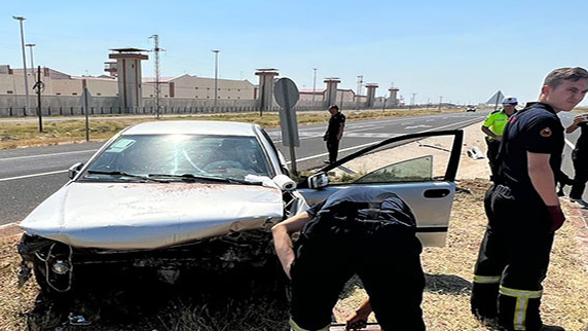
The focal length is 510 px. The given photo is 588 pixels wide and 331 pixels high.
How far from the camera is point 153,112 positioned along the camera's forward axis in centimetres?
6063

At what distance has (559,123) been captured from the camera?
3545mm

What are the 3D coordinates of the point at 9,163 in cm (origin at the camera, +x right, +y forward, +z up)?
(-765, 1267, 5)

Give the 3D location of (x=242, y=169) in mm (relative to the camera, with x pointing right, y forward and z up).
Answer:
(-453, 4163, -42)

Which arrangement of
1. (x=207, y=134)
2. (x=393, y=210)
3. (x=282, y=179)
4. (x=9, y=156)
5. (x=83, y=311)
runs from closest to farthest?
(x=393, y=210), (x=83, y=311), (x=282, y=179), (x=207, y=134), (x=9, y=156)

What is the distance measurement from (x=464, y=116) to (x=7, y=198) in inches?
2964

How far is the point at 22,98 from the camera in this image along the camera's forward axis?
51604 millimetres

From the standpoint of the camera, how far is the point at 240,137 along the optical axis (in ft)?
15.6

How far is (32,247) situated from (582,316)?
13.3 ft

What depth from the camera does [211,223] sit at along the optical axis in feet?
10.1

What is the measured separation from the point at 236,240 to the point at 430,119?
59.3 m

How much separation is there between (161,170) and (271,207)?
3.94 ft

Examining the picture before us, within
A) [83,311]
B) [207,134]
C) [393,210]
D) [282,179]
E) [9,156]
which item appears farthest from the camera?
[9,156]

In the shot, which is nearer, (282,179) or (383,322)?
(383,322)

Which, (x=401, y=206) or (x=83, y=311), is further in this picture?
(x=83, y=311)

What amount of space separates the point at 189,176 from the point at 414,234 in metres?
1.91

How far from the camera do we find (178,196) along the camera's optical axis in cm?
348

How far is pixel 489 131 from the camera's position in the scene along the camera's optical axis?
9195 mm

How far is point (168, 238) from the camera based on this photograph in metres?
2.98

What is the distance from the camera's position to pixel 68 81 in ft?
227

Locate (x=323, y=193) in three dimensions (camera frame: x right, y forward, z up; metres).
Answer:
(0.20, 4.33, -0.25)

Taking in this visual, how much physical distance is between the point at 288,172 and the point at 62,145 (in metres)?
17.5

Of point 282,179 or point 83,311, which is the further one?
point 282,179
